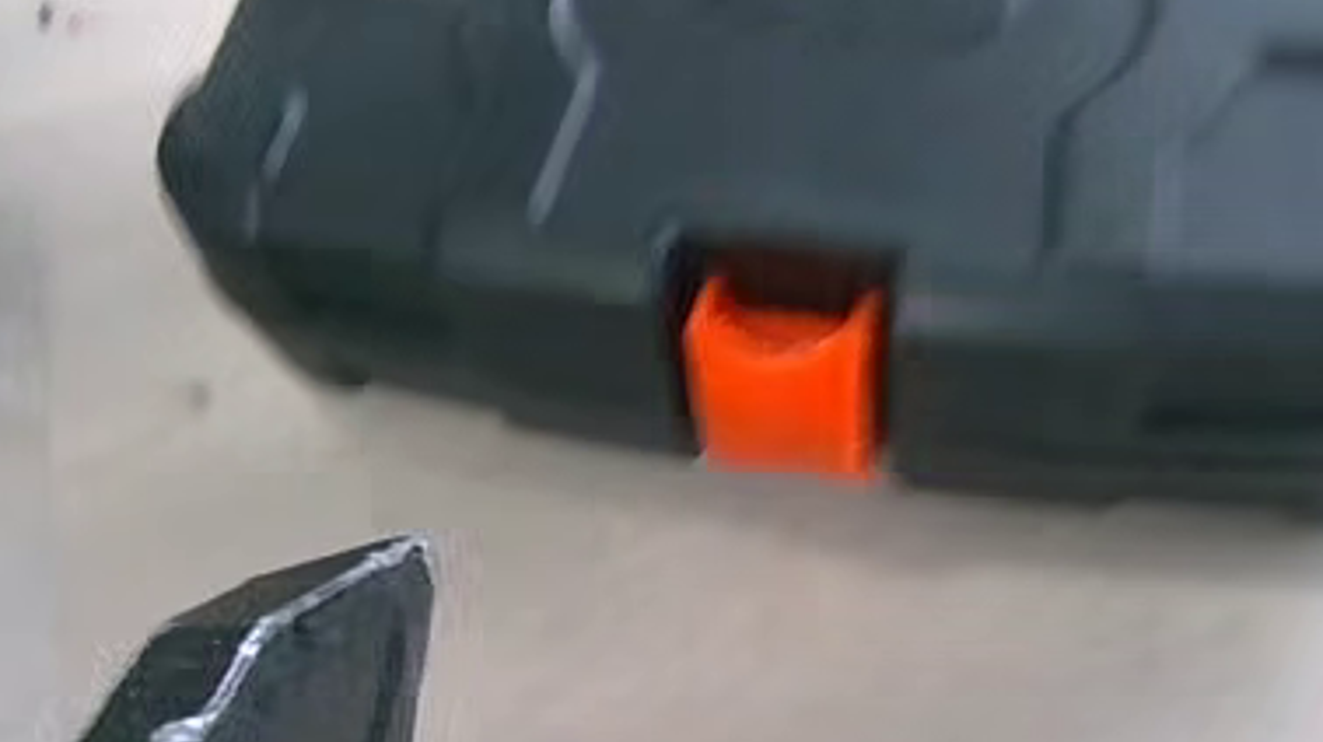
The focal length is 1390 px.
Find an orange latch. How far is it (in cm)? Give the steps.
Position in the image: (785, 383)
Endpoints: (774, 466), (786, 309)
Apparent size = √((786 − 774)² + (466 − 309)²) = 157 px
Actual size ≈ 2.5 cm
Depth = focal length × actual size ÷ apparent size = 1390 × 2.5 ÷ 157 = 22.1 cm
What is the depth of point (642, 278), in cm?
20.7
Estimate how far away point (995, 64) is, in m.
0.218
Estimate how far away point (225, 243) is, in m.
0.233
